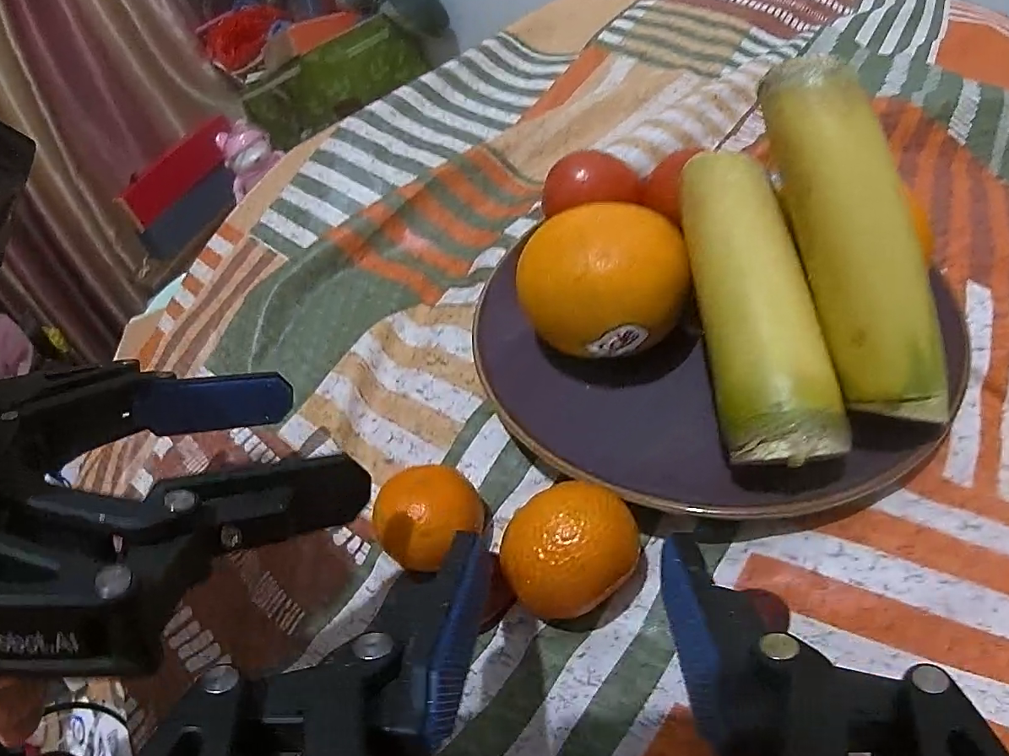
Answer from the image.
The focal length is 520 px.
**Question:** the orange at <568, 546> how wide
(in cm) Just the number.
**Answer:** 3.6

